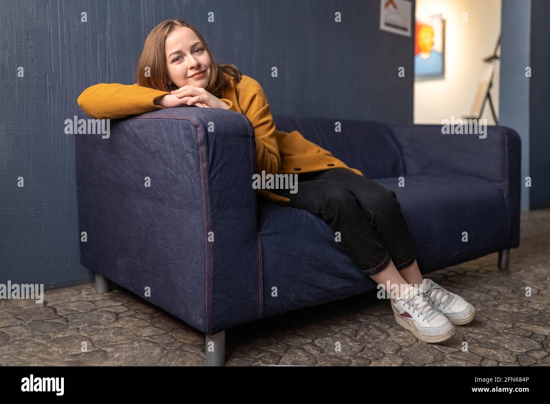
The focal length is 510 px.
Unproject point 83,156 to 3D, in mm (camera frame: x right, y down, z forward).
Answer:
(-669, -157, 1777)

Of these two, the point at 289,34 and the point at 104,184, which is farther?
the point at 289,34

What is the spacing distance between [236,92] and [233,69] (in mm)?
125

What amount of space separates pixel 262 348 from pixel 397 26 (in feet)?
7.97

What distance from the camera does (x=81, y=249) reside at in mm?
1929

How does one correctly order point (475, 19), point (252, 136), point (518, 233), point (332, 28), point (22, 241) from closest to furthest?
point (252, 136)
point (22, 241)
point (518, 233)
point (332, 28)
point (475, 19)

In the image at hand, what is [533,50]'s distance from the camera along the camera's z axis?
3.93 meters

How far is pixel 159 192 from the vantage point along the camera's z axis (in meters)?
1.34

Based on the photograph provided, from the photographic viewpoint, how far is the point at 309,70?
2695 mm

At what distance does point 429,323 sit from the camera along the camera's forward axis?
4.73 ft

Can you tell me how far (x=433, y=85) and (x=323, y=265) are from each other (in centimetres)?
499

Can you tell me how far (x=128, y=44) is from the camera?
2.02 m

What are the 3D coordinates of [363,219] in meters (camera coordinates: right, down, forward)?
(0.25, 0.05, 1.45)

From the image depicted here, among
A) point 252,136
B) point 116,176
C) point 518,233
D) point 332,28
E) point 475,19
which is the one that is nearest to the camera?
point 252,136

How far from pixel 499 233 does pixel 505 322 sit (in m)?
0.57

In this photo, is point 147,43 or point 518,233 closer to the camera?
point 147,43

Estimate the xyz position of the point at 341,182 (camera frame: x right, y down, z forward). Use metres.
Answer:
(0.21, -0.06, 1.60)

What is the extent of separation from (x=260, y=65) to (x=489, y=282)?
142cm

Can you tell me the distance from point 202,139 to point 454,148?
1.49m

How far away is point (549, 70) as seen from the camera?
163 inches

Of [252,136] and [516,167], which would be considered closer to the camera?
[252,136]

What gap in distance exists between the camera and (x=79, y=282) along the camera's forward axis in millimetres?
2000

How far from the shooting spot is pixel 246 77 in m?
1.68
